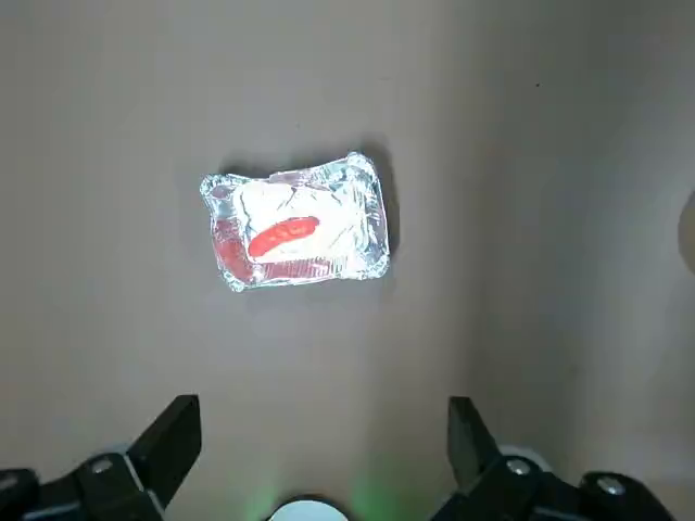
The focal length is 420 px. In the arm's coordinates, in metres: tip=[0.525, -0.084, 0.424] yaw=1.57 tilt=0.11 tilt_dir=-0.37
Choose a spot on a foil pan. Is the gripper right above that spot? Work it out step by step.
Foil pan: at (366, 190)
Going straight down, the gripper lands at: (360, 232)
Offset right in the picture ≈ 0.008 m
Offset up in the picture ≈ 0.056 m
Picture right, in the arm's axes = (cos(yaw), sin(yaw)) = (cos(1.57), sin(1.57)) = (0.001, 1.000)
Picture up, in the arm's axes = (-sin(yaw), cos(yaw)) = (-1.000, 0.001)
Move = offset right × picture right + offset up × picture up = 0.008 × (0.001, 1.000) + 0.056 × (-1.000, 0.001) = (-0.056, 0.008) m
Target = tip + move = (0.525, -0.084) + (-0.056, 0.008) = (0.469, -0.076) m
Distance to move = √((-0.056)² + 0.008²) = 0.057 m
Lined up (within 0.02 m)? 0.057 ≥ 0.02, so no
